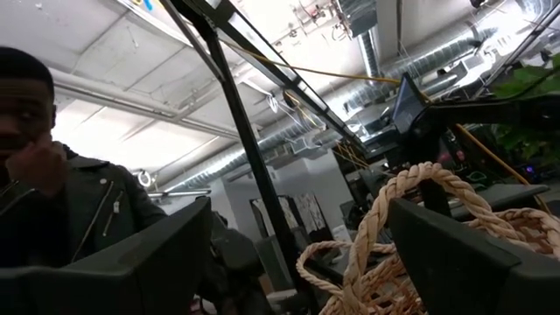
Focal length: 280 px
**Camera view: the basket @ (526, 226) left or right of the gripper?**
Right.

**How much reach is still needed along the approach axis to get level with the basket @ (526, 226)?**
14.0cm.

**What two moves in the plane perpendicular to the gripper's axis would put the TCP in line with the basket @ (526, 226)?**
23.4cm right and 10.3cm down.

